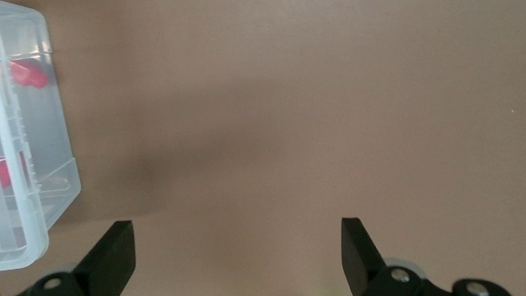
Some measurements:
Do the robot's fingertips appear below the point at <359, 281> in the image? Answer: No.
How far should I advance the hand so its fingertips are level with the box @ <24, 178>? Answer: Projected onto the approach axis, the distance from the fingertips to the box @ <24, 178> comes to 294 millimeters.
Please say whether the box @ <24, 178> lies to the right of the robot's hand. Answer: No
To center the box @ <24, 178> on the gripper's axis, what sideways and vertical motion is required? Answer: To center the box @ <24, 178> on the tool axis, the gripper moves 301 millimeters left and 82 millimeters down.
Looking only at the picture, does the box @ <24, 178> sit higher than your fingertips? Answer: Yes.
